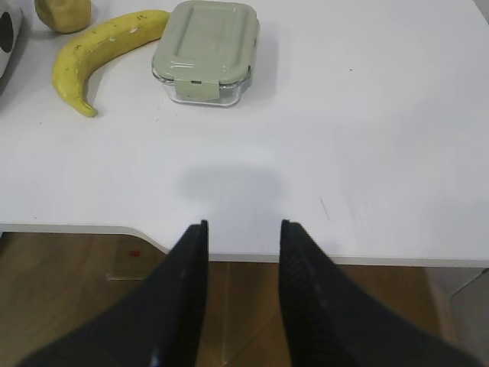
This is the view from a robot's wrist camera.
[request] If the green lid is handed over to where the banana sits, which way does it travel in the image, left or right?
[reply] left
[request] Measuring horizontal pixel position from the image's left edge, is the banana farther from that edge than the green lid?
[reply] no
